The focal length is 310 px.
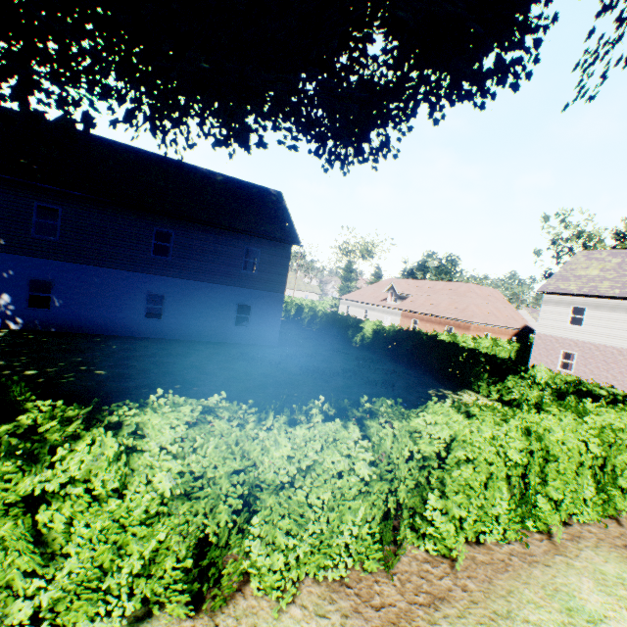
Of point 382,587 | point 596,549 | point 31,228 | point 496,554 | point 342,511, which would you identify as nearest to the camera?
point 342,511

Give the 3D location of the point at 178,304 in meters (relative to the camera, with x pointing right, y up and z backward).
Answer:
(-7.75, 0.54, -18.03)

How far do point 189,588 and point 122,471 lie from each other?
1.80m

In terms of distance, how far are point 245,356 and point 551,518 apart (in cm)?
1357

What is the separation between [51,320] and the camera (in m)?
15.5

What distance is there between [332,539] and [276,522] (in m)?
0.76

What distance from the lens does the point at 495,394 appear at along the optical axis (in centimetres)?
1562

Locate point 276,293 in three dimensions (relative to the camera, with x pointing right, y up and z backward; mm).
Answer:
(-2417, 1321, -20625)

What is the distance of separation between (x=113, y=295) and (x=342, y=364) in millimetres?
13043

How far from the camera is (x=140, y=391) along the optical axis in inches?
396

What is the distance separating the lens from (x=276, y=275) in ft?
67.1

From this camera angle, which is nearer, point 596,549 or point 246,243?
point 596,549

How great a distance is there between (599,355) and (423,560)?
2548cm

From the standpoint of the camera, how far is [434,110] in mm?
8703

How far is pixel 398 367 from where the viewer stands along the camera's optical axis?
20.2 m

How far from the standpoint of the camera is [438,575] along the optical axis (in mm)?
4891

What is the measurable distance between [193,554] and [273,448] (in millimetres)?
1521

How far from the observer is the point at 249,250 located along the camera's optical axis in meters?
29.3

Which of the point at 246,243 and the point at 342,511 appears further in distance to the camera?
the point at 246,243

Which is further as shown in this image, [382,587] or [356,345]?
[356,345]

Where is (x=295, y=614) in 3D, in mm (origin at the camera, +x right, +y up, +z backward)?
(-229, -3808, -3963)

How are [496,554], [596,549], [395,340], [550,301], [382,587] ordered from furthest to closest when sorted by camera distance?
[550,301]
[395,340]
[596,549]
[496,554]
[382,587]

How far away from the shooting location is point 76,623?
319cm
